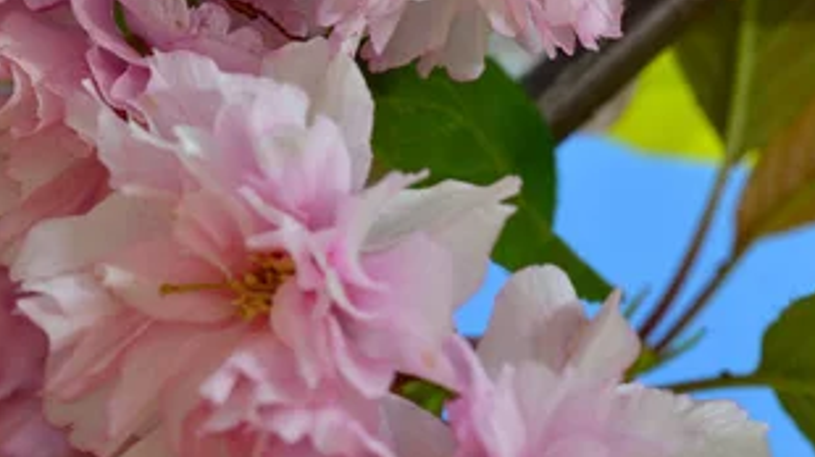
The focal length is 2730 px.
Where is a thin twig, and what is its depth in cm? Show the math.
Pixel: (687, 253)
Opposite edges: (645, 340), (726, 161)
Size in the image = sqrt((726 - 645)^2 + (340 - 161)^2) = 196 px
True size: about 2.3 cm
Distance = focal length * true size / size in the image = 2730 * 2.3 / 196 = 32.0 cm
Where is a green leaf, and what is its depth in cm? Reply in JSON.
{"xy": [797, 9], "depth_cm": 33.1}
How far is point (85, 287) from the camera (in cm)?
22.7
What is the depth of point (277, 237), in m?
0.217
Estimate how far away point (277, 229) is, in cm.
21.8
